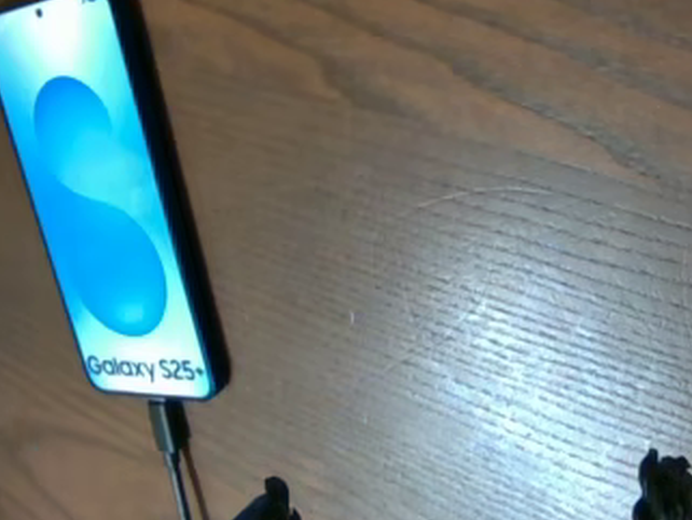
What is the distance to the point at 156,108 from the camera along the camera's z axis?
265 mm

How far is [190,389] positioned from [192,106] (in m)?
0.110

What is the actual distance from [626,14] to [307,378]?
0.545 feet

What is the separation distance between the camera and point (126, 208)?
0.906 ft

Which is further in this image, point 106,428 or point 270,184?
point 106,428

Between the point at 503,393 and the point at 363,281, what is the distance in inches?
2.38

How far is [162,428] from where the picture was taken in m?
0.307

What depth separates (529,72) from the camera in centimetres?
19.2

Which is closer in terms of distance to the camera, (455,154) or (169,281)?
(455,154)

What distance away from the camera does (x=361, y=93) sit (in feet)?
0.725

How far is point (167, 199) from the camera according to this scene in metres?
0.267

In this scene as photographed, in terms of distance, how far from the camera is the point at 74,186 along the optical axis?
288mm

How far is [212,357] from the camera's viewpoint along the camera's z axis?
0.921 feet

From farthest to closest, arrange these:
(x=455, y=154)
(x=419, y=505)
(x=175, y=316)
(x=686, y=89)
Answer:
(x=175, y=316) > (x=419, y=505) > (x=455, y=154) > (x=686, y=89)

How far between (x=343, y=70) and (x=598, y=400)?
130mm

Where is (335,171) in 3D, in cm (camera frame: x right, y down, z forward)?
(-0.3, -2.9, 23.4)

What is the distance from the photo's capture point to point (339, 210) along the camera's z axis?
0.237 m

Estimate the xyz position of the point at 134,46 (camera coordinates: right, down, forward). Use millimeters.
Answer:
(-71, -74, 256)

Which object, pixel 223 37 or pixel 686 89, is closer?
pixel 686 89

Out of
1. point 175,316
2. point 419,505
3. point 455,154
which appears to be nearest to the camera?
point 455,154

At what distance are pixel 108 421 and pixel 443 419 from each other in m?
0.170

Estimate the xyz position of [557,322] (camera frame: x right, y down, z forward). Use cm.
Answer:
(6.5, 1.9, 20.8)

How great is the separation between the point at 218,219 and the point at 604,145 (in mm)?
142
